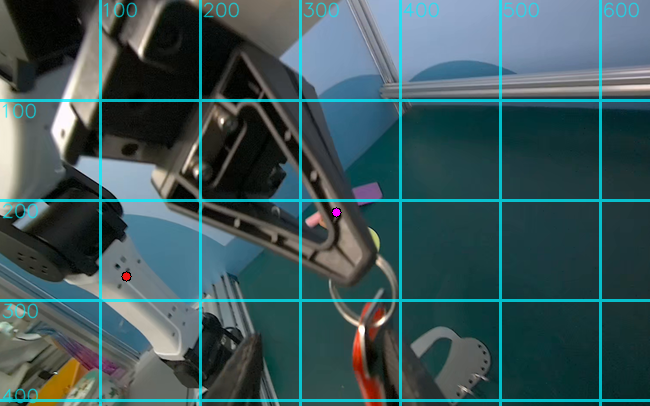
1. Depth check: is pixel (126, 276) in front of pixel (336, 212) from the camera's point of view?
No
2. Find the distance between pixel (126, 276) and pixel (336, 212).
Close to 375mm.
